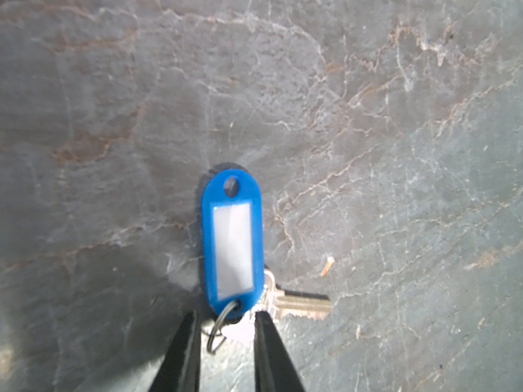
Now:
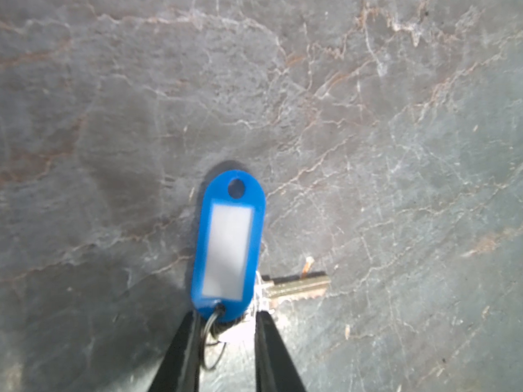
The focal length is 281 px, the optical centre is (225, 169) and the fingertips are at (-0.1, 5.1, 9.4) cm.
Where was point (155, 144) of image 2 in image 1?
[203, 137]
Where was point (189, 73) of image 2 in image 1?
[239, 72]
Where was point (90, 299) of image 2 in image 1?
[132, 280]
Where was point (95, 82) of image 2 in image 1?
[155, 73]
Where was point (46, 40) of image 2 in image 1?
[115, 29]
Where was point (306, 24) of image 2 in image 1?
[346, 36]
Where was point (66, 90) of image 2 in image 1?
[129, 78]
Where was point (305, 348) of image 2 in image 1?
[319, 344]
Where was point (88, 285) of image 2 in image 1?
[132, 266]
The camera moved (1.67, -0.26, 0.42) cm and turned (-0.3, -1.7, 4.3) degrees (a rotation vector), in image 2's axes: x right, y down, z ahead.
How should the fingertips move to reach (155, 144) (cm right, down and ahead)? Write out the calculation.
Match in image 1: (203, 137)
Lens distortion: small
Without the rotation = (203, 137) rotated by (0.3, 1.7, -4.3) degrees = (209, 137)
Shift in x = 209 − 155 = 54 px
Pixels from centre = 209 − 225 = -16 px
Depth = (focal length × move right − pixels from centre × move ahead) ÷ shift = (281 × 1.67 − (-16) × 0.42) ÷ 54 = (469.27 − (-6.72)) ÷ 54 = 475.99 ÷ 54 = 8.8 cm
Right of the camera = (x − centre x) × depth ÷ focal length = (155 − 225) × 8.8 ÷ 281 = -2.2 cm
Down from the camera = (y − centre y) × depth ÷ focal length = (144 − 169) × 8.8 ÷ 281 = -0.8 cm
From the fingertips = (right, down, depth) − fingertips = (-2.2, -0.8, 8.8) − (-0.1, 5.1, 9.4) = (-2.1, -5.9, -0.6) cm
Between the fingers? no
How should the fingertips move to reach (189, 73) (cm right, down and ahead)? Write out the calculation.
Match in image 1: (239, 72)
Lens distortion: small
Without the rotation = (239, 72) rotated by (0.3, 1.7, -4.3) degrees = (240, 69)
Shift in x = 240 − 189 = 51 px
Pixels from centre = 240 − 225 = 15 px
Depth = (focal length × move right − pixels from centre × move ahead) ÷ shift = (281 × 1.67 − 15 × 0.42) ÷ 51 = (469.27 − 6.3) ÷ 51 = 462.97 ÷ 51 = 9.1 cm
Right of the camera ≈ -1.1 cm
Down from the camera ≈ -2.9 cm
From the fingertips = (right, down, depth) − fingertips = (-1.1, -2.9, 9.1) − (-0.1, 5.1, 9.4) = (-1.0, -8.0, -0.3) cm
Between the fingers? no
